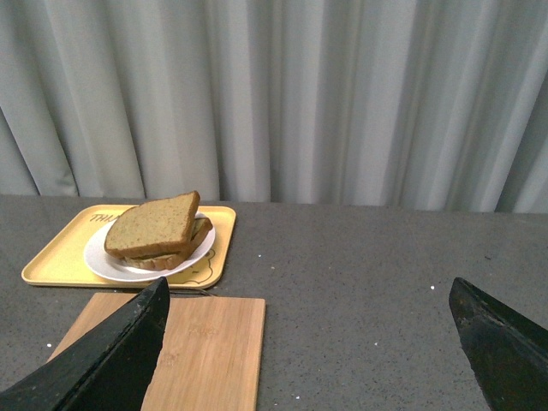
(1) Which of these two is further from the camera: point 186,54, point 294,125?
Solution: point 294,125
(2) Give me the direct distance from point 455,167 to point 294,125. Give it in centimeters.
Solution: 33.2 cm
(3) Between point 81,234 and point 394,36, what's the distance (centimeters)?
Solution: 65.8 cm
